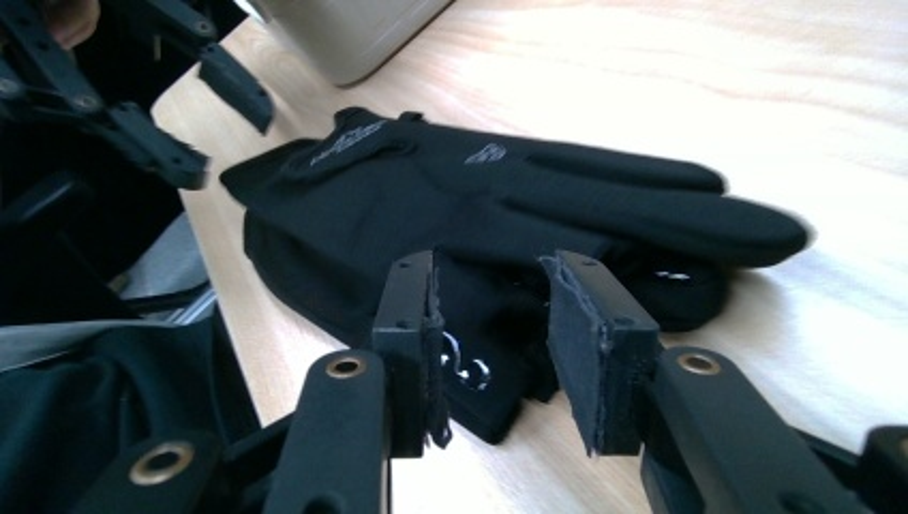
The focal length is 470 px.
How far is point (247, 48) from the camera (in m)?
0.454
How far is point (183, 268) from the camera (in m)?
1.378
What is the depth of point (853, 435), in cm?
11.0
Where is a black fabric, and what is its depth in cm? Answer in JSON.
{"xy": [148, 382], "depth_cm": 26.3}
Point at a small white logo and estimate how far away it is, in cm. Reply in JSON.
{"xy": [493, 153], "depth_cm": 19.0}
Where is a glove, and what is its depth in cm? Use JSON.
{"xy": [407, 187], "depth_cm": 19.9}
